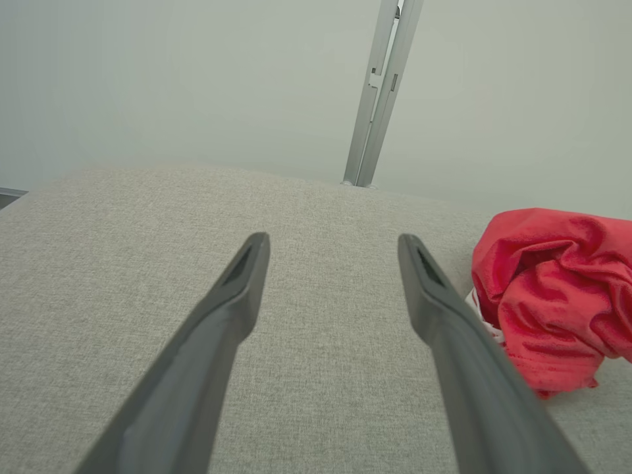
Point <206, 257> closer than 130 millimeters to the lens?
no
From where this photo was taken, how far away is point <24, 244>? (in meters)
0.278 meters
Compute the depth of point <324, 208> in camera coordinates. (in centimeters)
39.5 centimeters
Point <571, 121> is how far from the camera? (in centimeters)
71.3 centimeters
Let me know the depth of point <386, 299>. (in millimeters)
280 millimeters
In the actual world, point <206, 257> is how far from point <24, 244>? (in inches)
6.2 inches
